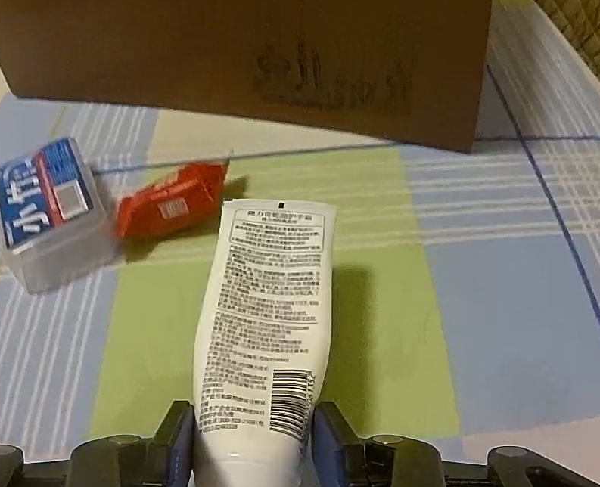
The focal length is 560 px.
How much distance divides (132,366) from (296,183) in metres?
0.130

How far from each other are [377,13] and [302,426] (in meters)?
0.204

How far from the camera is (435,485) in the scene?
0.262 ft

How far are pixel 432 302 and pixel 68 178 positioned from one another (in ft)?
0.630

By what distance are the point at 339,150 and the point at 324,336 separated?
17.9cm

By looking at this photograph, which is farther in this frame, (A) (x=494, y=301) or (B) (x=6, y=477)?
(A) (x=494, y=301)

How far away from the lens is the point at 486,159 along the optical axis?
0.304 meters

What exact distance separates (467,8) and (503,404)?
6.92 inches

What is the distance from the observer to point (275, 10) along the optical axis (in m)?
0.277

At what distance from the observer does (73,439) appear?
0.691 feet

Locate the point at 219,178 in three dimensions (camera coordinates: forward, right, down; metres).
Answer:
(0.273, -0.039, -0.032)

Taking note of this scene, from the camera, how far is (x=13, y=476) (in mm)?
76

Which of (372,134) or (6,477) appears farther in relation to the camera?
(372,134)

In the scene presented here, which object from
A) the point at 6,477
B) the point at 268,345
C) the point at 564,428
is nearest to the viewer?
the point at 6,477

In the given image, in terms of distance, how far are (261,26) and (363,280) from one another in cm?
14.5

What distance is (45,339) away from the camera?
246 mm

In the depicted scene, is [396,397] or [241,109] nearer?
[396,397]

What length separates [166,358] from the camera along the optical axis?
235mm

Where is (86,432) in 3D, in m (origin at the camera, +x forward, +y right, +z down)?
(0.212, -0.087, 0.078)

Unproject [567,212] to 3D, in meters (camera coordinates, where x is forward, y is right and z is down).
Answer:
(0.274, 0.141, -0.018)

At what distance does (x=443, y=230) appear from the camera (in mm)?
272

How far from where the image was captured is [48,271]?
0.260m

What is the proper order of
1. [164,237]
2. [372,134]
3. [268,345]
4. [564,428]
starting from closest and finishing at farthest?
[268,345], [564,428], [164,237], [372,134]
